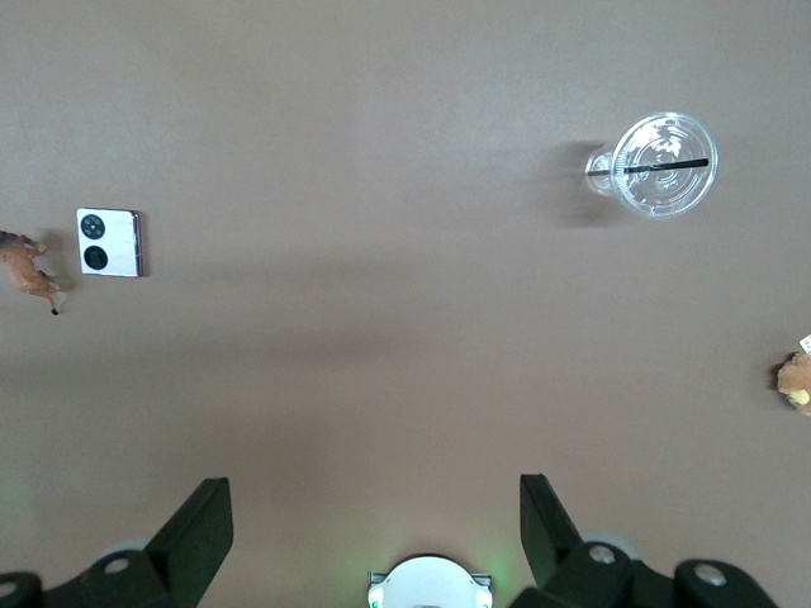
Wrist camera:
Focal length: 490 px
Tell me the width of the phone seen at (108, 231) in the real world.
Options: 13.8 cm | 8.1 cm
8.1 cm
